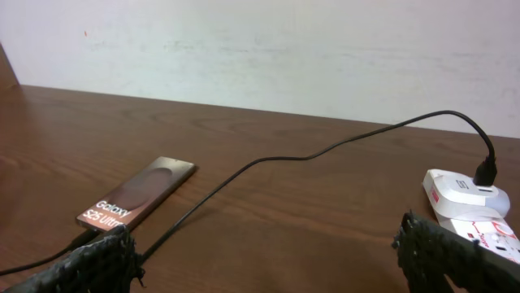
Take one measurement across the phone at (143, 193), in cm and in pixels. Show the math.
Physical size ≈ 15.6 cm
Edges: (95, 229), (185, 162)
Apparent size = √((185 - 95)² + (229 - 162)²) = 112 px
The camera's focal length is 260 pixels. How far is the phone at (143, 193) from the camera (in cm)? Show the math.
Depth = focal length × physical size / apparent size = 260 × 15.6 / 112 = 36.2 cm
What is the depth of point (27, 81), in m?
0.836
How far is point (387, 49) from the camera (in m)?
0.495
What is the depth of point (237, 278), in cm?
26.4
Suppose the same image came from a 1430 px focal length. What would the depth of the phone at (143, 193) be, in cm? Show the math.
Depth = focal length × physical size / apparent size = 1430 × 15.6 / 112 = 199.2 cm
